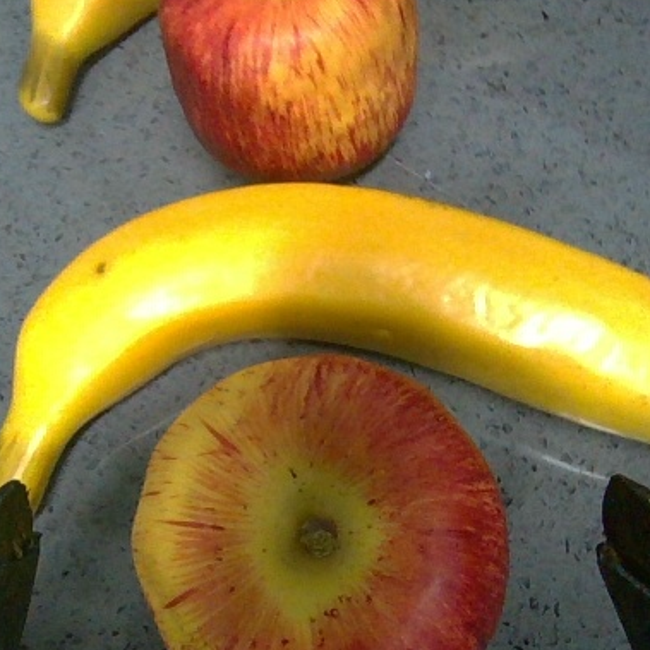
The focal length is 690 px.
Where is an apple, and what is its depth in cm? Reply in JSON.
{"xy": [319, 535], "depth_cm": 11.4}
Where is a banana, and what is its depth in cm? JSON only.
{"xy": [460, 292], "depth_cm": 15.6}
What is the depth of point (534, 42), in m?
0.225
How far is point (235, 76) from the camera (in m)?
0.163
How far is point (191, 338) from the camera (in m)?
0.178
